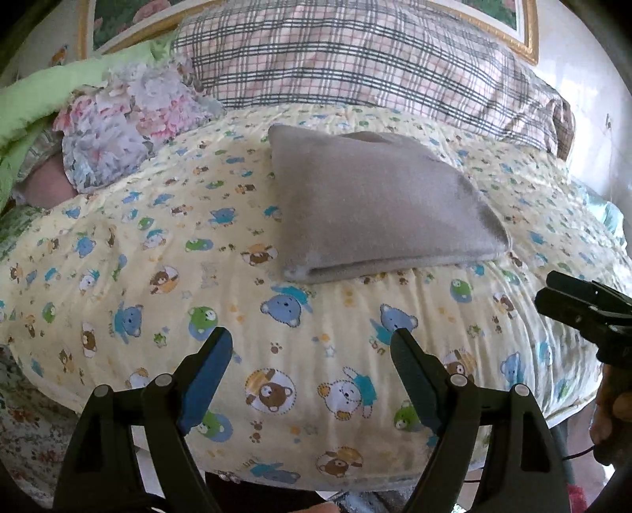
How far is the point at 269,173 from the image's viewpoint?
12.88 inches

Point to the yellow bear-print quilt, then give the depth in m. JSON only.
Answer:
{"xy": [158, 252], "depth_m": 0.198}

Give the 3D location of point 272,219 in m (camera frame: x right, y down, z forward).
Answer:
(-0.041, -0.047, 0.247)

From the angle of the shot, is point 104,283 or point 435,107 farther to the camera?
point 435,107

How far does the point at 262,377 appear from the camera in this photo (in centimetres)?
13.5

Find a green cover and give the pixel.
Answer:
(31,102)

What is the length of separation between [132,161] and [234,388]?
47.7cm

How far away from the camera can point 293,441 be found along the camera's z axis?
118 millimetres

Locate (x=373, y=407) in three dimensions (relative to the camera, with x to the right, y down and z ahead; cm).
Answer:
(3.8, 8.7, 12.7)

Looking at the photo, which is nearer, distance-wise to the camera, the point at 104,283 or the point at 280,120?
the point at 104,283

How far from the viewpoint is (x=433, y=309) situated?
16.7 centimetres

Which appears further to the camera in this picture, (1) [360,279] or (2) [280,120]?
(2) [280,120]

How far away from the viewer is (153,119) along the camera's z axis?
37.7cm

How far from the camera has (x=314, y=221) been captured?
0.180 metres

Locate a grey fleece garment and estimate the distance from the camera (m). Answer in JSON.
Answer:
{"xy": [379, 205], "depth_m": 0.192}

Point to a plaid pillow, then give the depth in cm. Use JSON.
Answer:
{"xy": [355, 59], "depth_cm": 45.0}

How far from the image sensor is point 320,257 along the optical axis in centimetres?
16.8

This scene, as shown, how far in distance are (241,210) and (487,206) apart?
28.0cm

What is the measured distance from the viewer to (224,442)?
0.112m

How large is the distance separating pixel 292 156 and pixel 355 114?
366 mm

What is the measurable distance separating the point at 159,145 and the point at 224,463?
56.0 centimetres
